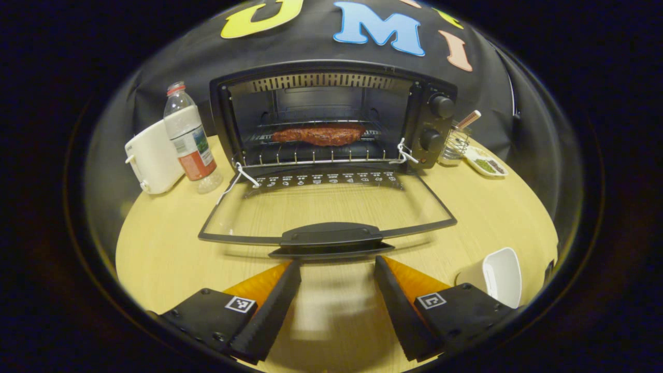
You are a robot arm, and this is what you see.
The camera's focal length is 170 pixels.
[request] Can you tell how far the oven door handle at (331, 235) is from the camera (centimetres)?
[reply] 13.6
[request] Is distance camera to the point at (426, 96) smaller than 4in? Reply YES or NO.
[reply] NO
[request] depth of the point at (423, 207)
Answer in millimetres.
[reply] 217
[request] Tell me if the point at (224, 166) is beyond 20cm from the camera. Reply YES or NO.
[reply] YES
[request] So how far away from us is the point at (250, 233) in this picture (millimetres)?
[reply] 185
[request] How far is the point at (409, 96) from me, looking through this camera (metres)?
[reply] 0.182
